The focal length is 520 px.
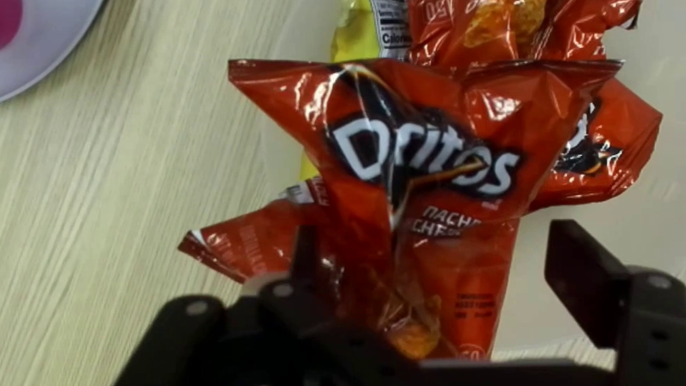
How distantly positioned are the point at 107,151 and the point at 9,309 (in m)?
0.141

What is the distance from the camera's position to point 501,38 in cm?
16.6

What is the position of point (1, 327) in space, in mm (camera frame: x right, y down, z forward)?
(-245, 96, 369)

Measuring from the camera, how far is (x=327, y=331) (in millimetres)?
98

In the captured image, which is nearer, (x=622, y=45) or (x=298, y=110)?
(x=298, y=110)

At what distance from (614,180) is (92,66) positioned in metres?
0.298

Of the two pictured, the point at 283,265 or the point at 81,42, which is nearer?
the point at 283,265

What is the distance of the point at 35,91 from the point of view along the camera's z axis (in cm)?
33.2

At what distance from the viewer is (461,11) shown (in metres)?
0.167

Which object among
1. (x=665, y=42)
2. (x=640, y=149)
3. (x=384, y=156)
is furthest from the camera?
(x=665, y=42)

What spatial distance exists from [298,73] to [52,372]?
344mm

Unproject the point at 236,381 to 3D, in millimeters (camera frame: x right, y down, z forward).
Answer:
(-24, 42, 116)

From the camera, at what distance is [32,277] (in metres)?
0.359

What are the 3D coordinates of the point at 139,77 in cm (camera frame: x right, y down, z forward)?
(-12.7, -7.2, 32.3)

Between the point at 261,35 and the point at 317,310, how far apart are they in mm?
234

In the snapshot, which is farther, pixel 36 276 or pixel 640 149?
pixel 36 276

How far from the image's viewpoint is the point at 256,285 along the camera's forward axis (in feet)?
0.447

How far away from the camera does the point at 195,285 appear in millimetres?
345

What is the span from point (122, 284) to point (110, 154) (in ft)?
0.290

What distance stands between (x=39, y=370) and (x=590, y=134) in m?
0.388

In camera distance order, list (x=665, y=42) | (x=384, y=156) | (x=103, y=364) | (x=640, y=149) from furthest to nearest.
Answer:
(x=103, y=364)
(x=665, y=42)
(x=640, y=149)
(x=384, y=156)

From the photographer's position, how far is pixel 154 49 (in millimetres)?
318

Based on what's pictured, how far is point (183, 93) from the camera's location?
1.055ft
